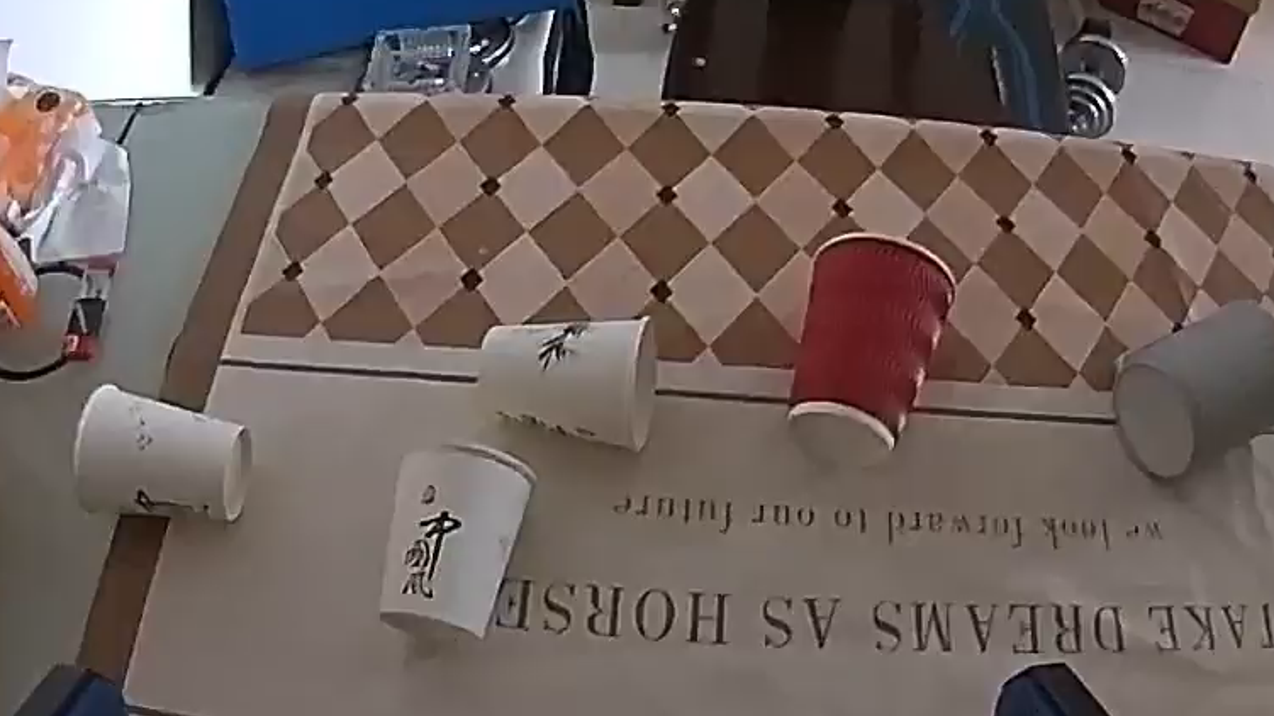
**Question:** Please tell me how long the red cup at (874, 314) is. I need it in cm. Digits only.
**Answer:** 12.9

